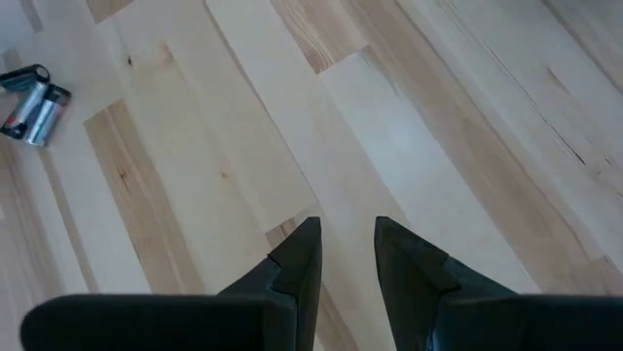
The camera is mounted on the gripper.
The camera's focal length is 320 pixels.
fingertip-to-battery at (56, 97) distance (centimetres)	27.3
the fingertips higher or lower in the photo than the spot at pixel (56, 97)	lower
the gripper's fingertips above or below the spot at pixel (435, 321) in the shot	above
